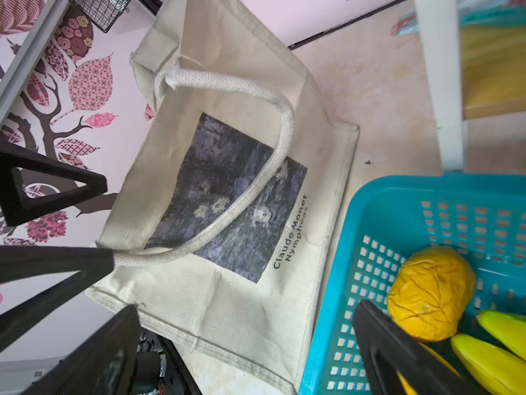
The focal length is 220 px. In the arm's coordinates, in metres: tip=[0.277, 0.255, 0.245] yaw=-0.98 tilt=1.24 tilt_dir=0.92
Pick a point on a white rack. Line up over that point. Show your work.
White rack: pixel (440, 85)
Spot straight below the gripper: (392, 341)
Error right in the picture ≈ 0.103 m
Error up in the picture ≈ 0.087 m
Picture right, in the arm's axes = (cos(yaw), sin(yaw)) = (cos(-0.98), sin(-0.98)) = (0.557, -0.830)
Picture up, in the arm's axes = (-sin(yaw), cos(yaw)) = (0.830, 0.557)
Move = error right × picture right + error up × picture up = 0.103 × (0.557, -0.830) + 0.087 × (0.830, 0.557) = (0.130, -0.037) m
Target = tip + move = (0.277, 0.255) + (0.130, -0.037) = (0.407, 0.218) m
Distance to move = √(0.130² + (-0.037)²) = 0.135 m
Lined up already (within 0.02 m)? 0.135 ≥ 0.02, so no
